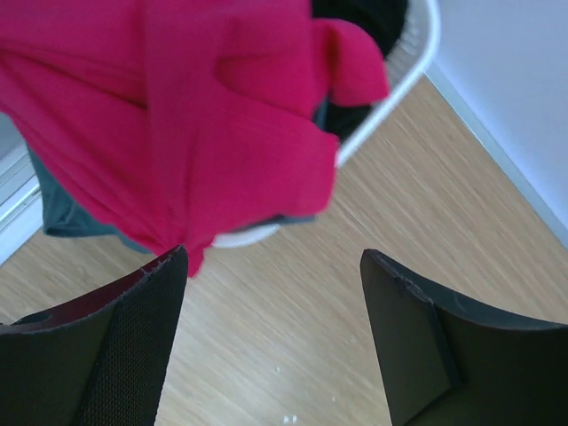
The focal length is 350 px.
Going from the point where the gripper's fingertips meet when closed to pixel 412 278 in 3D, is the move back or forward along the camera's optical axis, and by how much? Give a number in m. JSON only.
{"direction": "back", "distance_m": 0.040}

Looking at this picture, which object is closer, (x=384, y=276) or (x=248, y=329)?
(x=384, y=276)

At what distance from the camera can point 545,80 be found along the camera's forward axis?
0.388m

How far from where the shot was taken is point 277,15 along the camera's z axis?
193mm

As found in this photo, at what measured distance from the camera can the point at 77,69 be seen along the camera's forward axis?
19.4 centimetres

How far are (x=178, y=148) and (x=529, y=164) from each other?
1.650 ft

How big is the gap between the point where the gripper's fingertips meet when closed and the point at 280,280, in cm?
25.1

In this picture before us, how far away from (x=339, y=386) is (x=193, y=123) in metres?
0.354

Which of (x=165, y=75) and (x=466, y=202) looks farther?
(x=466, y=202)

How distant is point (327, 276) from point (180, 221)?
23.2cm

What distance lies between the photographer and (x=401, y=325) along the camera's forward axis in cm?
10.2

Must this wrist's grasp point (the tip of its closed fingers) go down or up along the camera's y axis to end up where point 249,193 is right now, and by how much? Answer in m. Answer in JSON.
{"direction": "up", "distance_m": 0.032}

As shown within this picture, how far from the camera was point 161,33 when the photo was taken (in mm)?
180

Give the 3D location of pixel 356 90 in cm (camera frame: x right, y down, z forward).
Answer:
(5.8, -10.1, 28.3)

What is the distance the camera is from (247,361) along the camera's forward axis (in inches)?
14.98

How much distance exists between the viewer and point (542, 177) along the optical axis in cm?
49.2

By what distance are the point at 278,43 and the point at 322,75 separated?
67 millimetres

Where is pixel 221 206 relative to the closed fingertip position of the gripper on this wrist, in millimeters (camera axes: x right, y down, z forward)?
(-37, -24, 71)

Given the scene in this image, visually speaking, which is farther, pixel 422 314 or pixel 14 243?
pixel 14 243

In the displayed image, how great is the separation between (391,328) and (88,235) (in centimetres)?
26.8

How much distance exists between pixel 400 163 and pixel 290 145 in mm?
254

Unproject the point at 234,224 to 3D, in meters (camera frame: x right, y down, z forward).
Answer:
(-0.034, 0.007, 0.237)

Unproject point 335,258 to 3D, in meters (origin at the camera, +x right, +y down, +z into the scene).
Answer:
(0.059, 0.052, 0.414)

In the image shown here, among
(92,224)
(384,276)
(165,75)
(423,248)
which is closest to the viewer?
(384,276)

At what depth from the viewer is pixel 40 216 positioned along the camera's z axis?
32.7cm

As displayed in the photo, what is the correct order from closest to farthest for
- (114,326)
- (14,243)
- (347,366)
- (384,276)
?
(114,326), (384,276), (14,243), (347,366)

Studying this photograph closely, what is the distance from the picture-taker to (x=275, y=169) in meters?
0.230
